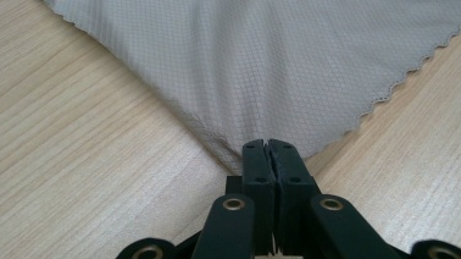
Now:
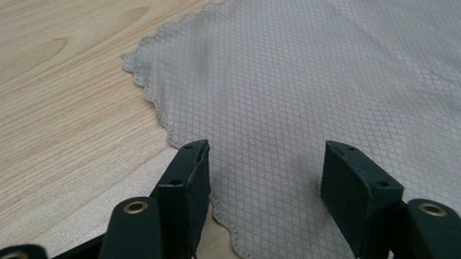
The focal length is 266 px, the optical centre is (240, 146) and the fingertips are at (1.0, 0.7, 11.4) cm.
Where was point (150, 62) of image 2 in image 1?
out of view
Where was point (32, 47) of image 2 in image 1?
out of view
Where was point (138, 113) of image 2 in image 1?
[47, 27]
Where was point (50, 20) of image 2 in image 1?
out of view
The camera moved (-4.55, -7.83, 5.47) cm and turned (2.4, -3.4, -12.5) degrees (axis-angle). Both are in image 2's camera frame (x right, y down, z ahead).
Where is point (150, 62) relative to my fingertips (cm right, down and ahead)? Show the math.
Match in image 1: out of view, so can't triangulate
Depth ≈ 14.3 cm
Right of the camera = (x - centre x) × depth / focal length = (150 - 240) × 14.3 / 266 = -4.8 cm
Down from the camera = (y - centre y) × depth / focal length = (62 - 146) × 14.3 / 266 = -4.5 cm
Offset = (right, down, depth) - fingertips = (-4.8, -4.5, 14.3) - (1.0, 0.7, 11.4) = (-5.8, -5.2, 2.9) cm
Would the fingertips close on that exact spot? no
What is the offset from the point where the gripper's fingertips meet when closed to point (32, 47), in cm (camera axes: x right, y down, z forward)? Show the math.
Match in image 1: out of view, so can't triangulate
Depth ≈ 14.9 cm
Right of the camera ≈ -11.8 cm
Down from the camera ≈ -5.7 cm
Offset = (right, down, depth) - fingertips = (-11.8, -5.7, 14.9) - (1.0, 0.7, 11.4) = (-12.8, -6.4, 3.5) cm
Would the fingertips close on that exact spot? no
